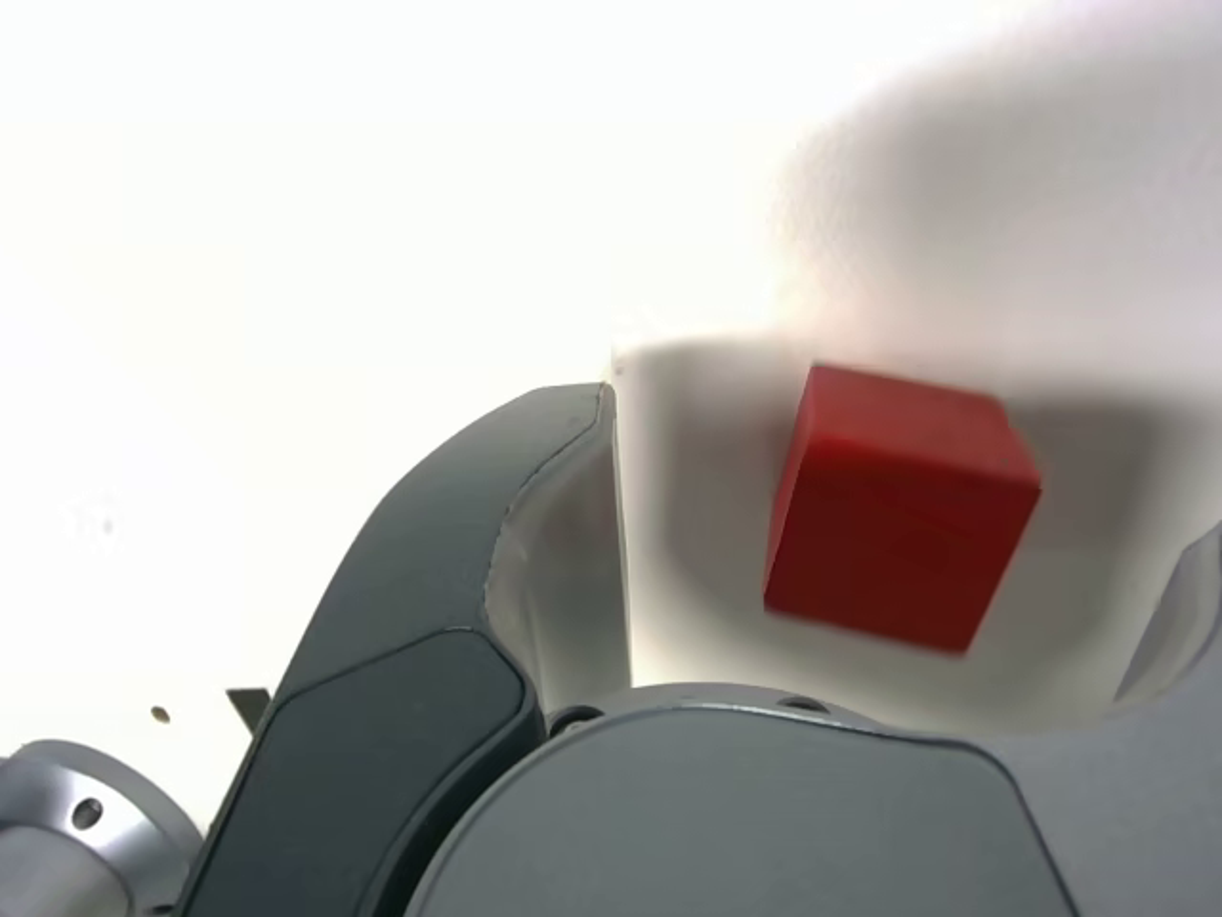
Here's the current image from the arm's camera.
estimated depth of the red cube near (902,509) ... 12.5 cm
